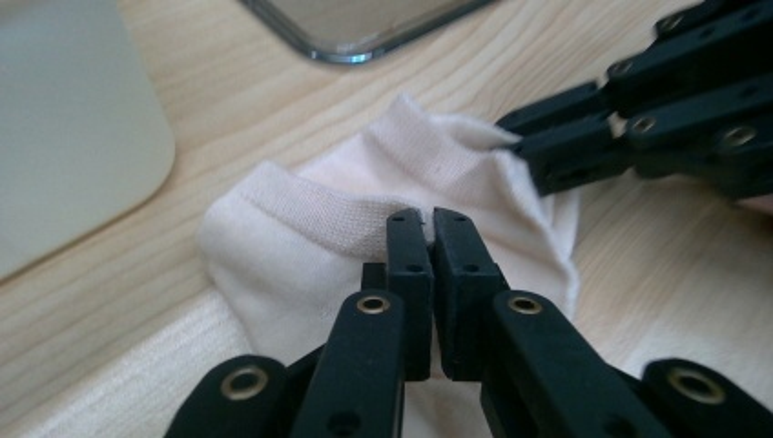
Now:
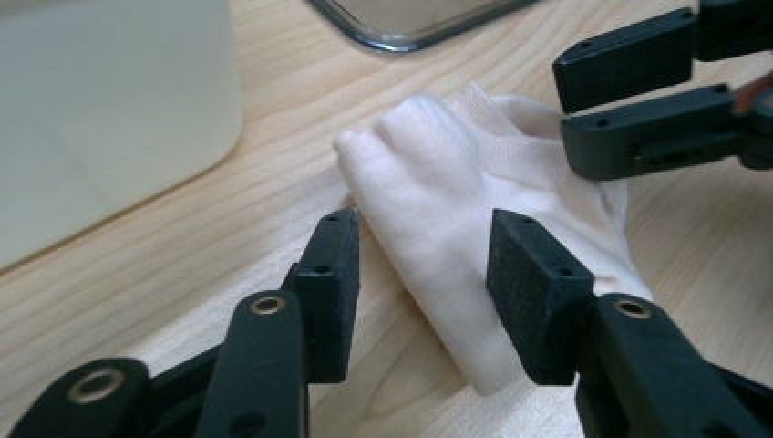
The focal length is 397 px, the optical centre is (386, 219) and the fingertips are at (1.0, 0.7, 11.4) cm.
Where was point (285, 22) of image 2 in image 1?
[232, 40]
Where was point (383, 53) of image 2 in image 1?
[334, 66]
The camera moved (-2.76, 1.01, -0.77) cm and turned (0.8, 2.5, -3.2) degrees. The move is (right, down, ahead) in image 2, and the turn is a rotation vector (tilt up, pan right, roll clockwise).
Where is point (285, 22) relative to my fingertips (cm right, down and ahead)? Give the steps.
Match in image 1: (232, 40)
Lens distortion: small
With the camera's turn undone = (232, 40) rotated by (-0.8, -2.5, 3.2) degrees = (223, 35)
Disparity in x = 223 - 285 = -62 px
Pixels from centre = 223 - 386 = -163 px
Depth = (focal length * move right - pixels from centre * move ahead) / disparity = (397 * (-2.76) - (-163) * (-0.77)) / (-62) = (-1095.72 - 125.51) / (-62) = -1221.23 / (-62) = 19.7 cm
Right of the camera = (x - centre x) * depth / focal length = (285 - 386) * 19.7 / 397 = -5.0 cm
Down from the camera = (y - centre y) * depth / focal length = (22 - 219) * 19.7 / 397 = -9.8 cm
Offset = (right, down, depth) - fingertips = (-5.0, -9.8, 19.7) - (1.0, 0.7, 11.4) = (-6.0, -10.5, 8.3) cm
Between the fingers? no
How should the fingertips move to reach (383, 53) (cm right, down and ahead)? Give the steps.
Match in image 1: (334, 66)
Lens distortion: small
With the camera's turn undone = (334, 66) rotated by (-0.8, -2.5, 3.2) degrees = (325, 68)
Disparity in x = 325 - 383 = -58 px
Pixels from centre = 325 - 386 = -61 px
Depth = (focal length * move right - pixels from centre * move ahead) / disparity = (397 * (-2.76) - (-61) * (-0.77)) / (-58) = (-1095.72 - 46.97) / (-58) = -1142.69 / (-58) = 19.7 cm
Right of the camera = (x - centre x) * depth / focal length = (383 - 386) * 19.7 / 397 = -0.1 cm
Down from the camera = (y - centre y) * depth / focal length = (53 - 219) * 19.7 / 397 = -8.2 cm
Offset = (right, down, depth) - fingertips = (-0.1, -8.2, 19.7) - (1.0, 0.7, 11.4) = (-1.1, -8.9, 8.3) cm
Between the fingers? no
